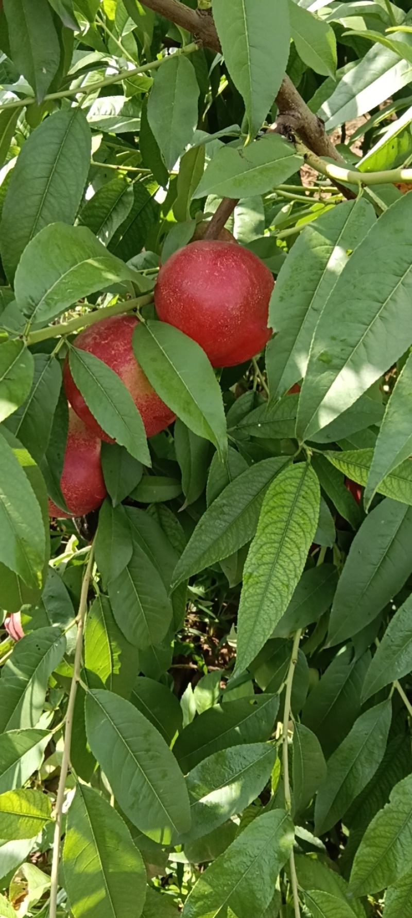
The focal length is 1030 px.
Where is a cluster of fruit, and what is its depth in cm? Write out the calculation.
Location: (186, 304)
Edge pixels: (49, 510), (250, 251)
Size in pixels = sqrt((250 - 49)^2 + (510 - 251)^2) = 328 px
Actual size ≈ 16.4 cm
Distance from the camera = focal length * actual size / size in pixels = 1030 * 16.4 / 328 = 51.5 cm
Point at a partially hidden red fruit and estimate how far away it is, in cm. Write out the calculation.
Location: (217, 299)
Edge pixels: (178, 250), (257, 353)
Size in pixels = sqrt((257 - 178)^2 + (353 - 250)^2) = 130 px
Actual size ≈ 6.4 cm
Distance from the camera = focal length * actual size / size in pixels = 1030 * 6.4 / 130 = 50.7 cm
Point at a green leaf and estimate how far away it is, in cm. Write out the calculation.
Location: (276, 556)
Edge pixels: (241, 668), (304, 463)
Size in pixels = sqrt((304 - 241)^2 + (668 - 463)^2) = 214 px
Actual size ≈ 10.2 cm
Distance from the camera = focal length * actual size / size in pixels = 1030 * 10.2 / 214 = 49.1 cm
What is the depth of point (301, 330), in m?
0.454
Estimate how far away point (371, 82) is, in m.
0.600
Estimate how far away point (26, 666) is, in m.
0.559
